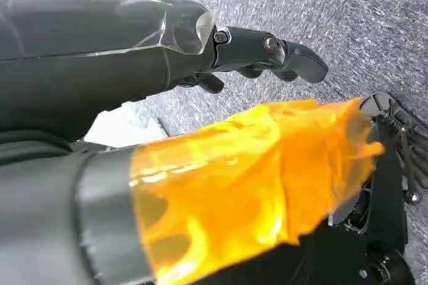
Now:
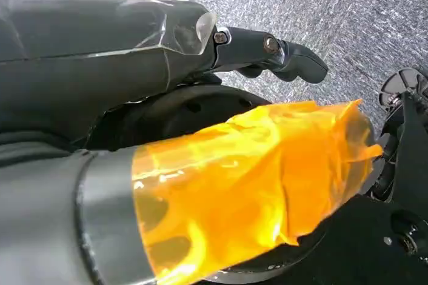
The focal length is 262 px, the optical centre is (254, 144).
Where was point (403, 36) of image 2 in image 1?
[376, 62]
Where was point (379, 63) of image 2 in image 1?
[354, 86]
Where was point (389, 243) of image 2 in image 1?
[364, 276]
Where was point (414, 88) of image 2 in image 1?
[387, 112]
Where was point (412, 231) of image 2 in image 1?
[386, 260]
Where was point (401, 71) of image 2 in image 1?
[374, 95]
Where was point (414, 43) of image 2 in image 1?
[386, 69]
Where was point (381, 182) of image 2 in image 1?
[357, 210]
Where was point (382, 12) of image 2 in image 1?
[357, 39]
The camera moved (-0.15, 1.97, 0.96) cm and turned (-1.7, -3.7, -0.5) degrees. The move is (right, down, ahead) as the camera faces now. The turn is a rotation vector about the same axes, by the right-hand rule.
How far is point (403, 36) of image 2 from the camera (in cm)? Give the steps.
In image 1: (376, 62)
Lens distortion: small
With the camera's turn undone = (376, 62) rotated by (1.7, 3.7, 0.5) degrees = (399, 52)
Disparity in y = 52 - 36 = 16 px
Pixels from centre = 52 - 144 = -92 px
Depth = (focal length * move down - pixels from centre * move ahead) / disparity = (262 * 1.97 - (-92) * 0.96) / 16 = (516.14 - (-88.32)) / 16 = 604.46 / 16 = 37.8 cm
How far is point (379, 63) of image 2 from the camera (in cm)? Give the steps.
In image 1: (354, 86)
Lens distortion: small
With the camera's turn undone = (354, 86) rotated by (1.7, 3.7, 0.5) degrees = (375, 77)
Disparity in y = 77 - 63 = 14 px
Pixels from centre = 77 - 144 = -67 px
Depth = (focal length * move down - pixels from centre * move ahead) / disparity = (262 * 1.97 - (-67) * 0.96) / 14 = (516.14 - (-64.32)) / 14 = 580.46 / 14 = 41.5 cm
